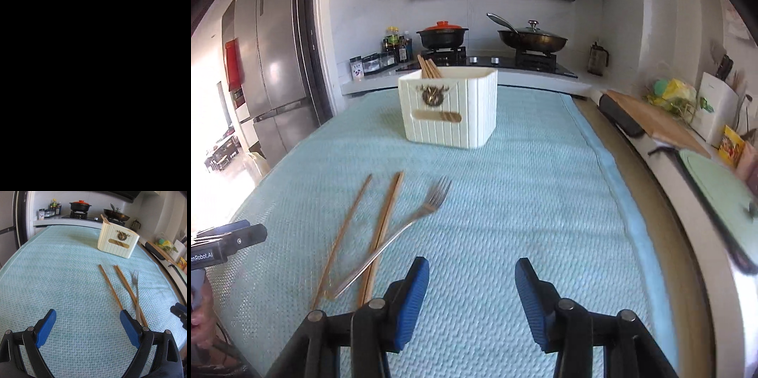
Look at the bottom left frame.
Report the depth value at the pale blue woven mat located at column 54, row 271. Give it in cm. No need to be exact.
I'd say 22 cm.
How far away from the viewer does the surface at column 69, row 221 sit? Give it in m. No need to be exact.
It's 0.57 m away.
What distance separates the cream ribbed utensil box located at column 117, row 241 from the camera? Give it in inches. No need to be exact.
Its depth is about 13 in.
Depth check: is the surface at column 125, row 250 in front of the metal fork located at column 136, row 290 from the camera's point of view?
No
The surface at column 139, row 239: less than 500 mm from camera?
No
